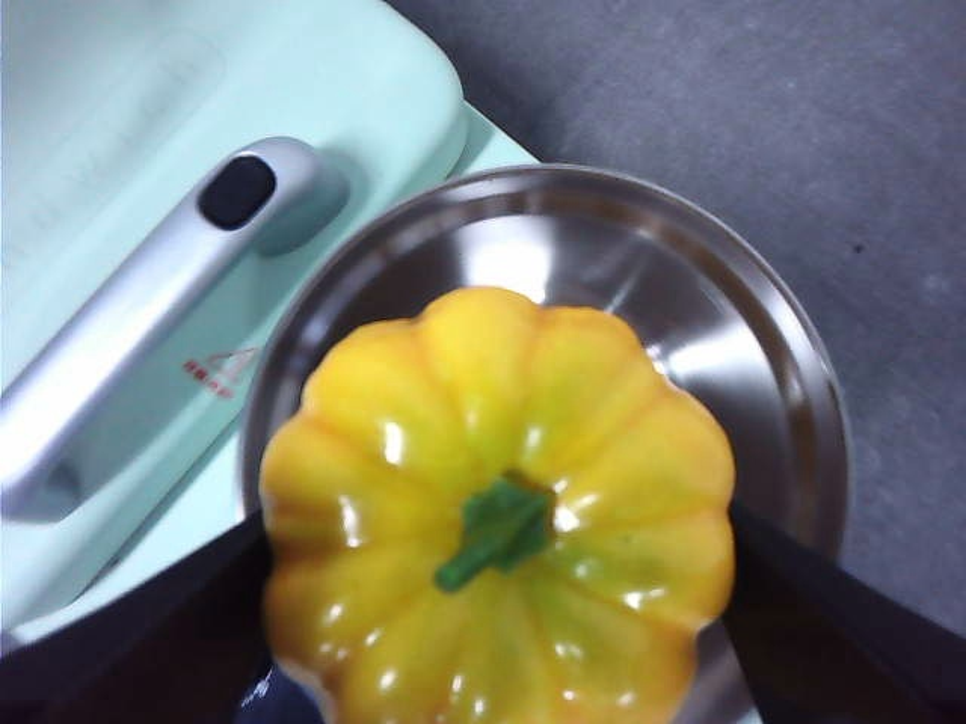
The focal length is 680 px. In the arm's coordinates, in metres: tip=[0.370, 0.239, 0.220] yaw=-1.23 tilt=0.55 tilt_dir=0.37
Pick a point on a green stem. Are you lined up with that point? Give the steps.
Green stem: at (507, 516)
Where the gripper would land: (500, 522)
Gap right in the picture ≈ 0.001 m
Gap up in the picture ≈ 0.003 m
Picture right, in the arm's axes = (cos(yaw), sin(yaw)) = (cos(-1.23), sin(-1.23)) = (0.334, -0.942)
Picture up, in the arm's axes = (-sin(yaw), cos(yaw)) = (0.942, 0.334)
Move = gap right × picture right + gap up × picture up = 0.001 × (0.334, -0.942) + 0.003 × (0.942, 0.334) = (0.003, 0.000) m
Target = tip + move = (0.370, 0.239) + (0.003, 0.000) = (0.373, 0.239) m
Length of the move = √(0.003² + 0.000²) = 0.003 m
Lined up (within 0.02 m)? 0.003 < 0.02, so yes
